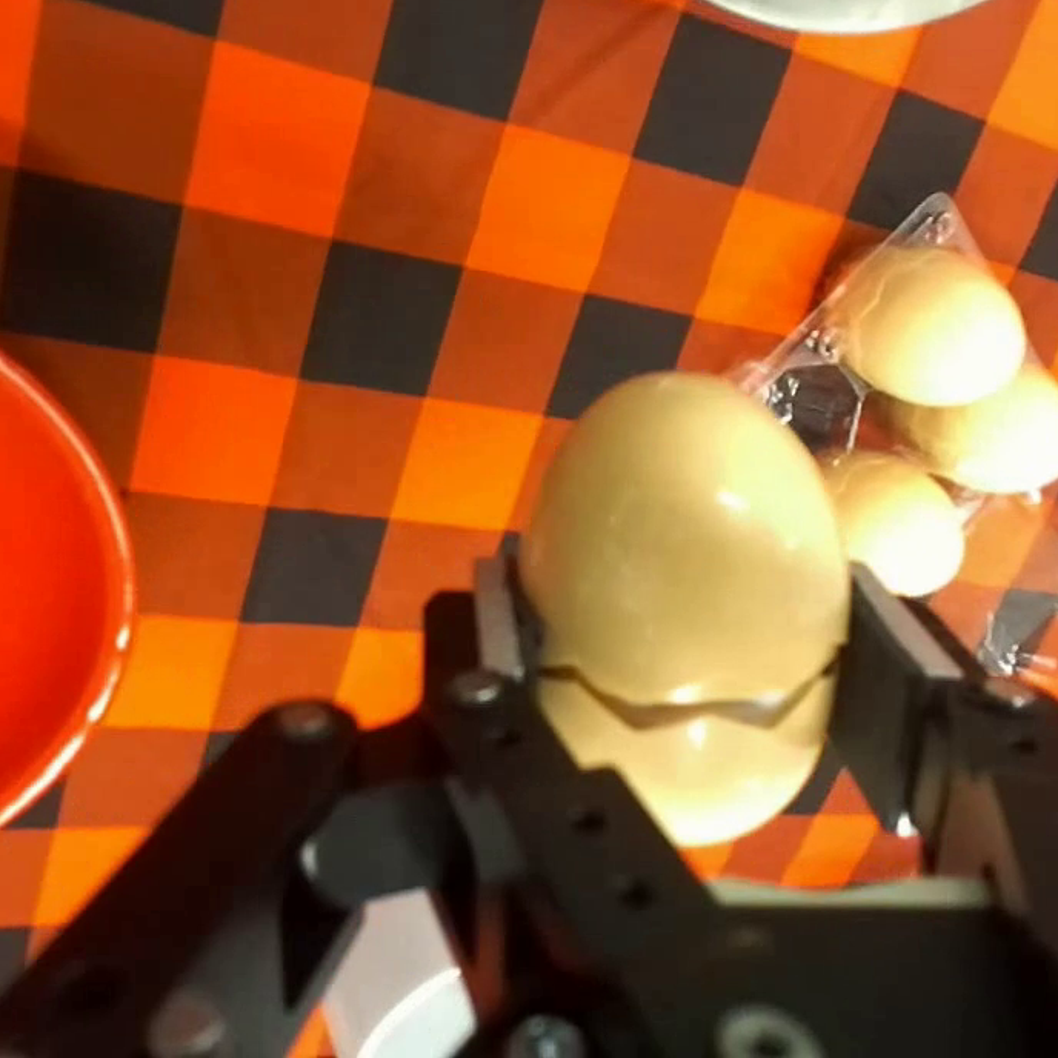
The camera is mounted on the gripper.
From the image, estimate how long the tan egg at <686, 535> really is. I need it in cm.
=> 6.5 centimetres
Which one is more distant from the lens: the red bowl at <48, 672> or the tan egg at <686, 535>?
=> the red bowl
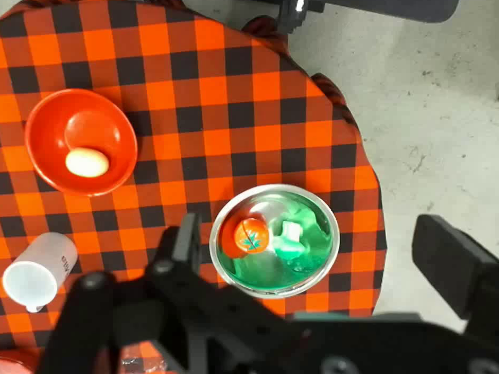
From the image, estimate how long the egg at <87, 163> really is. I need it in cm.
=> 6.3 centimetres
